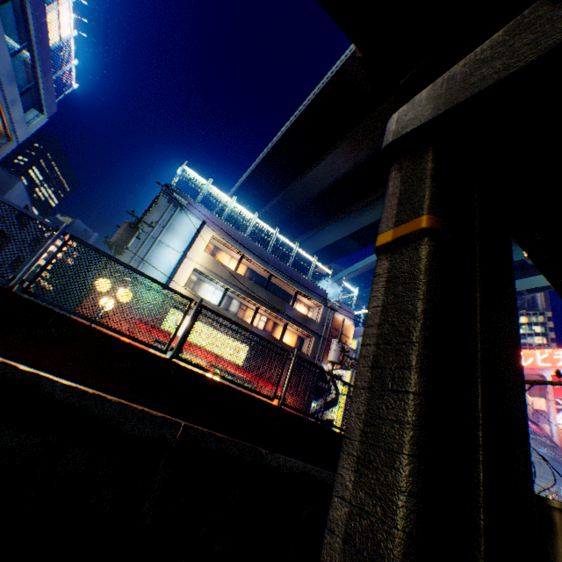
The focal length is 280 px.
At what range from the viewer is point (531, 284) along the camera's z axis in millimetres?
30953

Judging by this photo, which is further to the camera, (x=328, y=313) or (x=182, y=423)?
(x=328, y=313)

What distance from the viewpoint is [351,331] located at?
25.8 meters

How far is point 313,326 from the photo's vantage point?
23.6 meters

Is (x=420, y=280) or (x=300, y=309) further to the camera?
(x=300, y=309)

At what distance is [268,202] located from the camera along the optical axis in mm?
37188

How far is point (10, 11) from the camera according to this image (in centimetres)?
1410

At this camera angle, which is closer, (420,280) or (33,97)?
(420,280)

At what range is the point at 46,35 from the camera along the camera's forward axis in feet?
52.8

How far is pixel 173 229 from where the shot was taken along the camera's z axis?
19.0 meters

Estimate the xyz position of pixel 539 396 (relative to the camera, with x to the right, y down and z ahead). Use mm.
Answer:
(50819, 22691, 55219)

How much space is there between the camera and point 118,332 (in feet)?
15.8

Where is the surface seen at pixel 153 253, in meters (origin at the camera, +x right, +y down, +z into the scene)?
(-8.12, -1.76, 17.86)

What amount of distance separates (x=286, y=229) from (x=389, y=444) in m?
38.1

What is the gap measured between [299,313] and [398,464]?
767 inches

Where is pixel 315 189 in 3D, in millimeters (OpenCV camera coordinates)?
(3790, -10026, 30703)

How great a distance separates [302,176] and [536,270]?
2689 centimetres

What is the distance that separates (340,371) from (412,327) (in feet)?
67.3

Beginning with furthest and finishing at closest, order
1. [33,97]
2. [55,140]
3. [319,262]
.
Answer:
[55,140] > [319,262] > [33,97]

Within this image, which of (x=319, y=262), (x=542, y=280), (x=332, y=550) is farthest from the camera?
(x=319, y=262)

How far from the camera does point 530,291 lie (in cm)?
3425

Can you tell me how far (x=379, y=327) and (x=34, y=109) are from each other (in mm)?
27312

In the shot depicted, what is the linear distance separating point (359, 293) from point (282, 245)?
1491cm
